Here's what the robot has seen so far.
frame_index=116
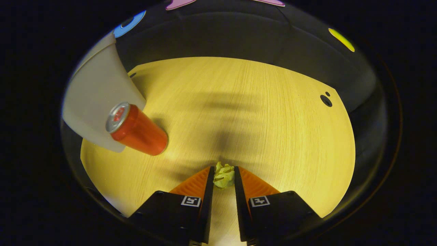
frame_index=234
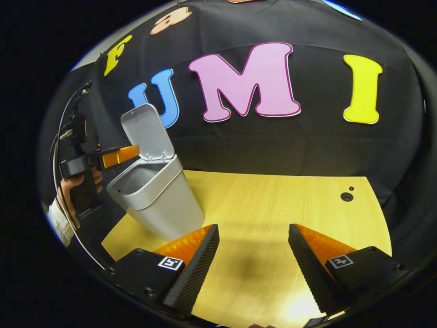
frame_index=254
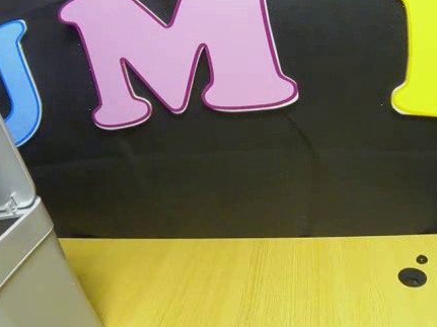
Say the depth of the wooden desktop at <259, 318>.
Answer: roughly 442 millimetres
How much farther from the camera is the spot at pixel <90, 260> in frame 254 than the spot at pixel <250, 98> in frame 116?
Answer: 437 millimetres
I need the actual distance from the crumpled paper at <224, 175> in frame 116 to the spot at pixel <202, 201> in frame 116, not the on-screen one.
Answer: roughly 62 millimetres
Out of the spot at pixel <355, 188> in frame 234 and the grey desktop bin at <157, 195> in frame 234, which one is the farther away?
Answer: the spot at pixel <355, 188> in frame 234
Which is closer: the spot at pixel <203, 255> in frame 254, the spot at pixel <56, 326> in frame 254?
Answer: the spot at pixel <56, 326> in frame 254
